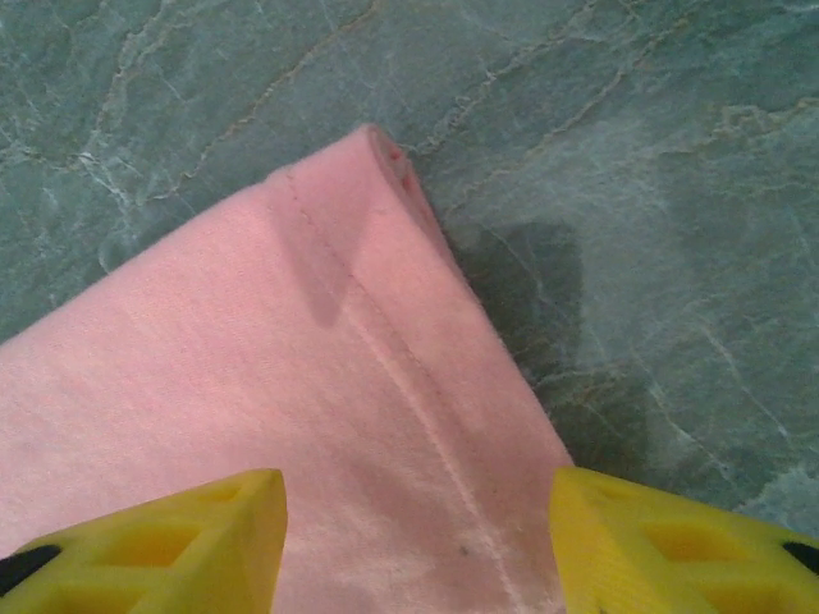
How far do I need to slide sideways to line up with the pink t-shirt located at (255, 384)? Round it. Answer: 3 cm to the left.
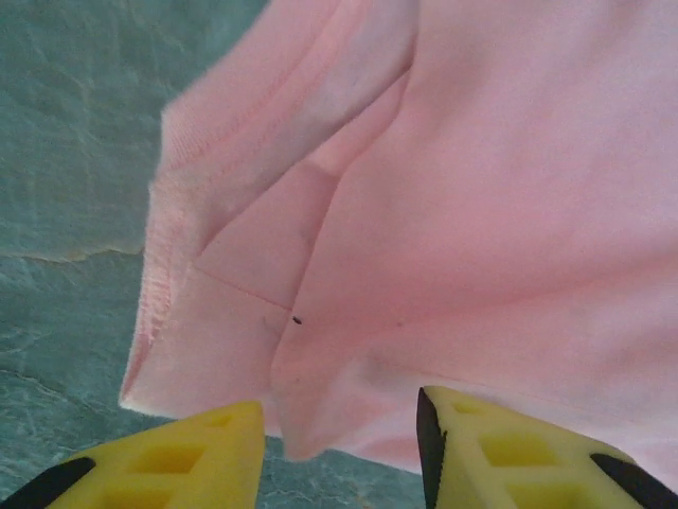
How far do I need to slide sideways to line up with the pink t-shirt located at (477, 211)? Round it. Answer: 4 cm to the right.
